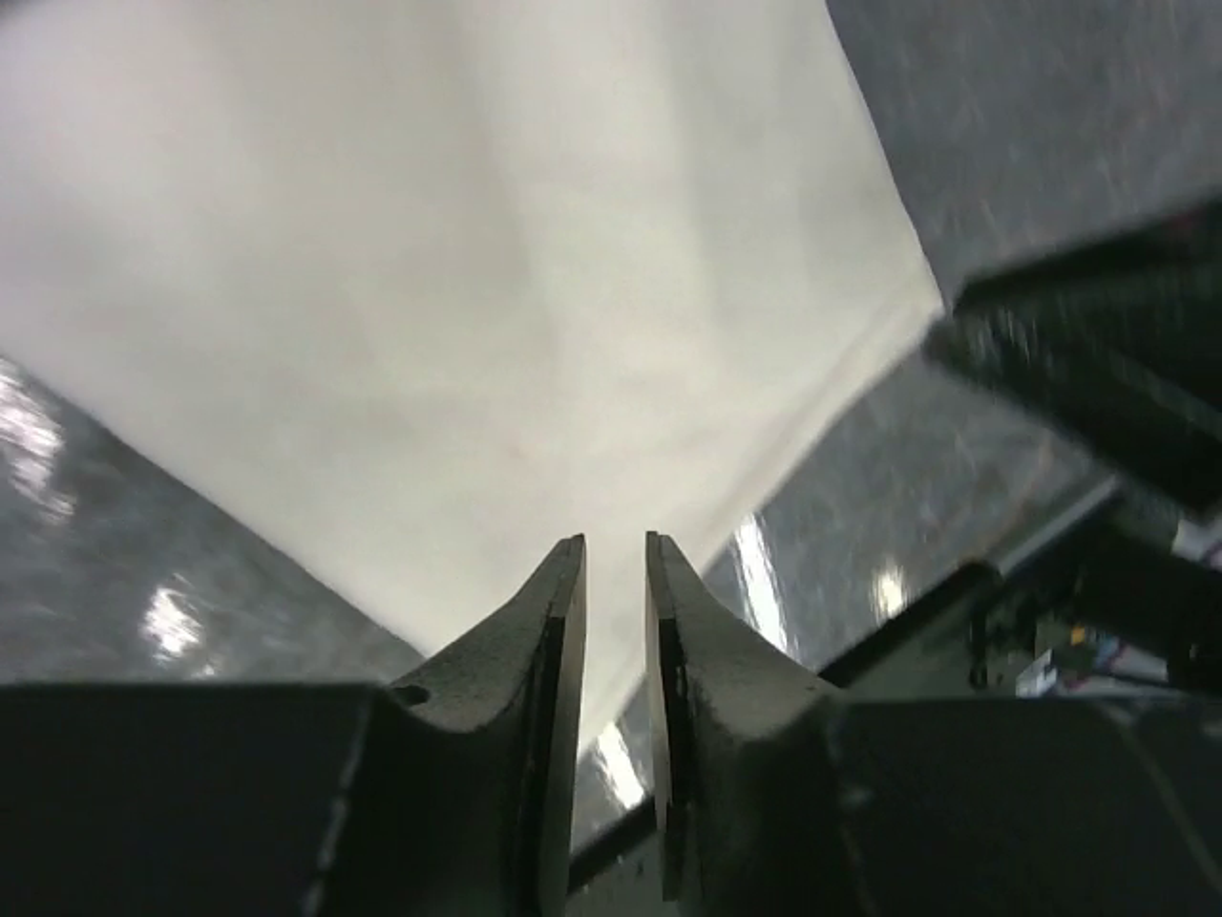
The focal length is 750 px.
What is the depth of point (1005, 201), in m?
0.331
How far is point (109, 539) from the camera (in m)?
0.190
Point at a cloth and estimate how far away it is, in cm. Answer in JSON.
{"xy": [451, 285], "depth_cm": 21.5}
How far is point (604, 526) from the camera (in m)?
0.265
